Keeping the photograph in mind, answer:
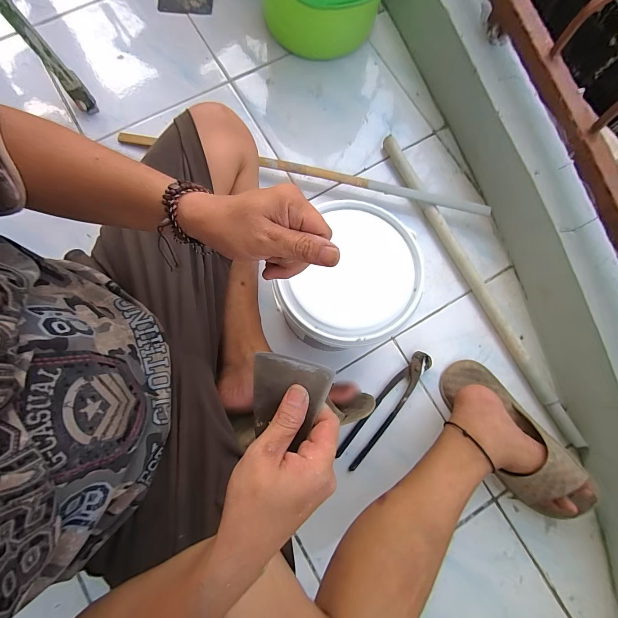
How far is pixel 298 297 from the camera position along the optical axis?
33.6 cm

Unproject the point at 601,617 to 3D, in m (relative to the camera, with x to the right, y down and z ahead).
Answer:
(0.448, 0.472, 0.463)

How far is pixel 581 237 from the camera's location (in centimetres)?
46.9

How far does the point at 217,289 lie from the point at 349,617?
1.304ft

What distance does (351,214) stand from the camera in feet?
1.217

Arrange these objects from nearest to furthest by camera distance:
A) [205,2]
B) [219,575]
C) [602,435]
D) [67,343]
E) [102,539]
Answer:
[219,575]
[67,343]
[102,539]
[602,435]
[205,2]

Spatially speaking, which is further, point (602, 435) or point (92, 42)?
point (92, 42)

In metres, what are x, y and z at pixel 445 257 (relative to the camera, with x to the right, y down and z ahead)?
(0.254, -0.097, 0.564)

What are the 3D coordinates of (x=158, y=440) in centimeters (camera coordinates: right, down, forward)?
(-15.1, 13.2, 30.3)

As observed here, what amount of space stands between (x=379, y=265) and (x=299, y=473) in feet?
0.795

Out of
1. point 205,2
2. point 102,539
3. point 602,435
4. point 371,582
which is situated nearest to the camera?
point 102,539

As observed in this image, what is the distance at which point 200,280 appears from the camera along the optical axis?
15.10 inches

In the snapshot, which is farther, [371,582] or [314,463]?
[371,582]

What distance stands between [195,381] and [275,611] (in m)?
0.250

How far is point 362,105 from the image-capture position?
1.957ft

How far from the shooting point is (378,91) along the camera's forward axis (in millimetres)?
595

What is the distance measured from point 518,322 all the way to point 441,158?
0.348 m

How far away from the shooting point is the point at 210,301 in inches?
16.21

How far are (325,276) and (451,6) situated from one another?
0.580 meters

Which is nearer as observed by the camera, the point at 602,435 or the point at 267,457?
the point at 267,457

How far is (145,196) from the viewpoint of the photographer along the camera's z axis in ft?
0.816

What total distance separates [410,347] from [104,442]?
44.5 centimetres

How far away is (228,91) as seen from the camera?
619 mm
